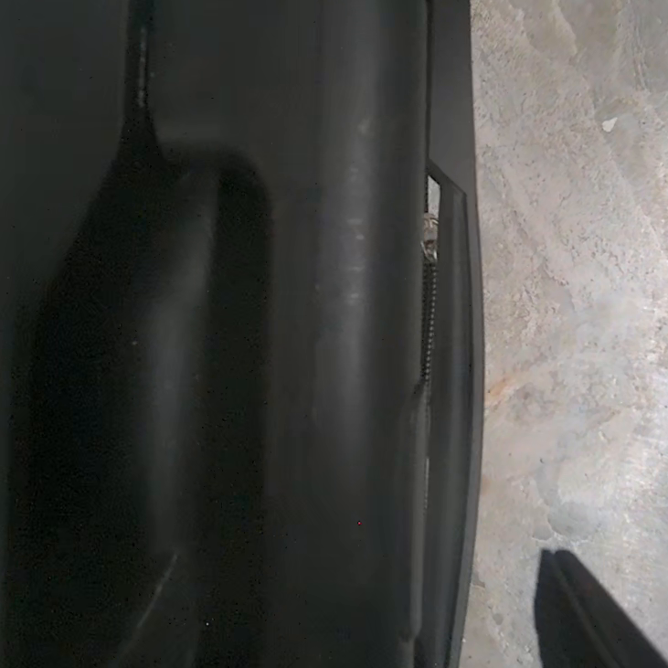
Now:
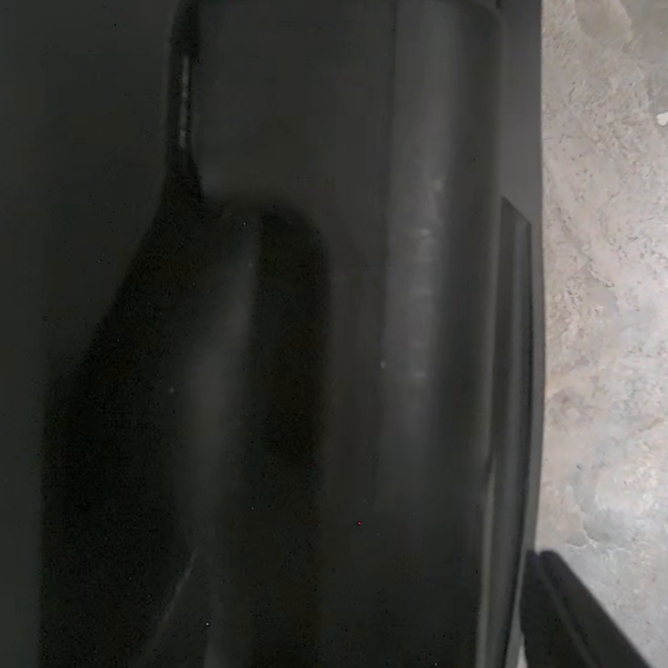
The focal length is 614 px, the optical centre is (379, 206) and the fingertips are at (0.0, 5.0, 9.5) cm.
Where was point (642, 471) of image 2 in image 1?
[602, 463]
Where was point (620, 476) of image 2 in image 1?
[581, 468]
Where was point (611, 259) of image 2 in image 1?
[565, 259]
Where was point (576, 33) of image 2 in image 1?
[525, 47]
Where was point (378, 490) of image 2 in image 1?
[315, 393]
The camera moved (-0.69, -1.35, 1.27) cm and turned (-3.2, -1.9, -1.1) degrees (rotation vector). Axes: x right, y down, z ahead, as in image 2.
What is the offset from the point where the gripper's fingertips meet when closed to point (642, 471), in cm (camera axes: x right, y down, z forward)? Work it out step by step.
In image 1: (602, 463)
Lens distortion: small
Corrected for the turn = (602, 463) rotated by (3.2, 1.9, 1.1) degrees = (616, 431)
Disparity in y = 431 - 471 = -40 px
Pixels from centre = 431 - 206 = 225 px
Depth = (focal length × move down - pixels from centre × move ahead) / disparity = (614 × (-1.35) - 225 × 1.27) / (-40) = (-828.9 - 285.75) / (-40) = -1114.65 / (-40) = 27.9 cm
Right of the camera ≈ 12.0 cm
Down from the camera ≈ 11.3 cm
Offset = (right, down, depth) - fingertips = (12.0, 11.3, 27.9) - (0.0, 5.0, 9.5) = (12.0, 6.3, 18.4) cm
Between the fingers? no
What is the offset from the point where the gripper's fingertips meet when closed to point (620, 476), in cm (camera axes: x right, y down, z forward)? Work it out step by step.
In image 1: (581, 468)
Lens distortion: small
Corrected for the turn = (581, 468) rotated by (3.2, 1.9, 1.1) degrees = (594, 435)
Disparity in y = 435 - 476 = -41 px
Pixels from centre = 435 - 206 = 229 px
Depth = (focal length × move down - pixels from centre × move ahead) / disparity = (614 × (-1.35) - 229 × 1.27) / (-41) = (-828.9 - 290.83) / (-41) = -1119.73 / (-41) = 27.3 cm
Right of the camera ≈ 10.7 cm
Down from the camera ≈ 11.2 cm
Offset = (right, down, depth) - fingertips = (10.7, 11.2, 27.3) - (0.0, 5.0, 9.5) = (10.7, 6.2, 17.8) cm
Between the fingers? no
